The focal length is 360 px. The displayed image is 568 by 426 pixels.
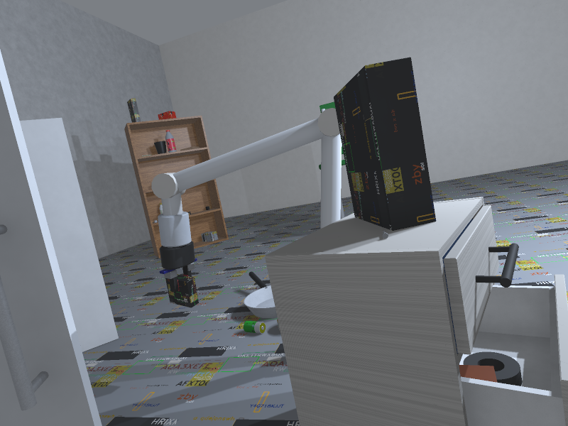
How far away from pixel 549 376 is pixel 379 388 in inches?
9.57

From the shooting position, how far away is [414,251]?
35.8 cm

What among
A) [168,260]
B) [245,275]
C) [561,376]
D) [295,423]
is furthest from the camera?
[245,275]

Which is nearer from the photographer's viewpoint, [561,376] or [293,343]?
[561,376]

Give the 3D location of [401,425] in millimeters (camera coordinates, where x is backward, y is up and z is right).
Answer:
(-407, -238, 131)

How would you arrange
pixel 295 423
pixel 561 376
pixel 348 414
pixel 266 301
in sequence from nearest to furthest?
1. pixel 561 376
2. pixel 348 414
3. pixel 295 423
4. pixel 266 301

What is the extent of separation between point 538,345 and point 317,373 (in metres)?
0.347

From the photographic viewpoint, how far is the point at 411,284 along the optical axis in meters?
0.367

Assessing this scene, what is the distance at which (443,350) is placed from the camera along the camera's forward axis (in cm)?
36.2

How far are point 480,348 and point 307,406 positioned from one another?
0.288 meters

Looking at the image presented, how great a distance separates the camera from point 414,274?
363mm

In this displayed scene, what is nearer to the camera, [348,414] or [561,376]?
[561,376]

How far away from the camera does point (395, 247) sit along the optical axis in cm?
38.9

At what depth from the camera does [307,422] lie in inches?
19.27

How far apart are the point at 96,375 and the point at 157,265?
154.7 centimetres

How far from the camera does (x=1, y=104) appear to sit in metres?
0.300

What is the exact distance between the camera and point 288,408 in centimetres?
71.1

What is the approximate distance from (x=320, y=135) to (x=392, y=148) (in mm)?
365

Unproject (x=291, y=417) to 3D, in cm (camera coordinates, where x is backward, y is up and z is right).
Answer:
(-68.5, -38.4, 1.4)

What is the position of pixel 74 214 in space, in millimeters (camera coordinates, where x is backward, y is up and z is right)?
(-1197, -4, -690)

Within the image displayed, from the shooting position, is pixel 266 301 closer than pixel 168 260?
No

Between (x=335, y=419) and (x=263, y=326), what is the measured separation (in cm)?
63.5

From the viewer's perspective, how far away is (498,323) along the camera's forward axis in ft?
1.949
